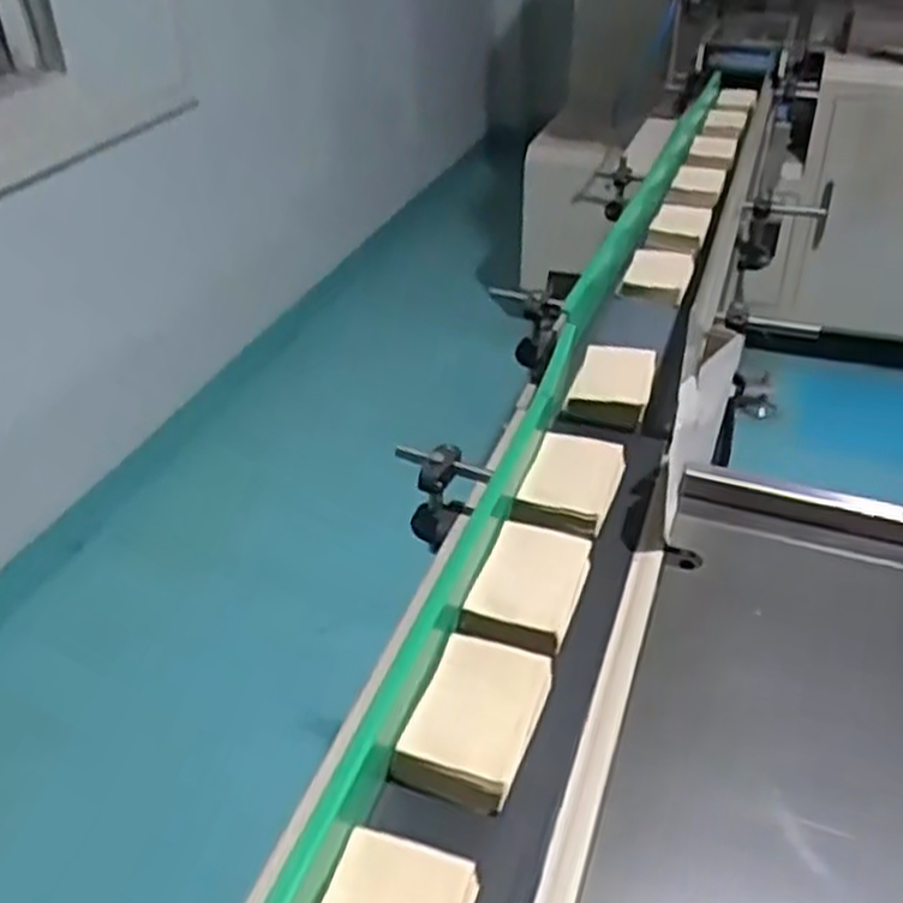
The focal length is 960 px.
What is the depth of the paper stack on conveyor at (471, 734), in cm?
59.2
